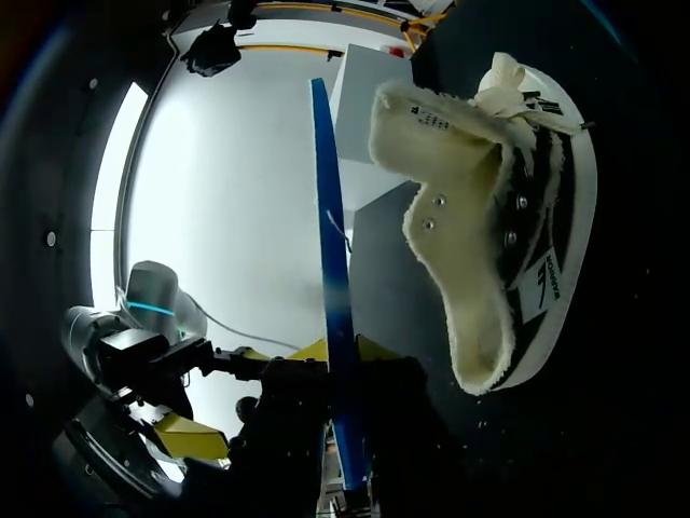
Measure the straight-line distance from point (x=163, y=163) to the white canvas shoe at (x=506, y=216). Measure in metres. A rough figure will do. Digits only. 2.14
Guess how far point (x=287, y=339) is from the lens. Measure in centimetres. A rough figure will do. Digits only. 165
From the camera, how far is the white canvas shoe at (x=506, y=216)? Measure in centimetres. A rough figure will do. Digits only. 8
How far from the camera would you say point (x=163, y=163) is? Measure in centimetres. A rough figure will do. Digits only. 132
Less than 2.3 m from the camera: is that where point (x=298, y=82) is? Yes
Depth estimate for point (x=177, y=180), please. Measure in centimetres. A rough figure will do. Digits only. 137
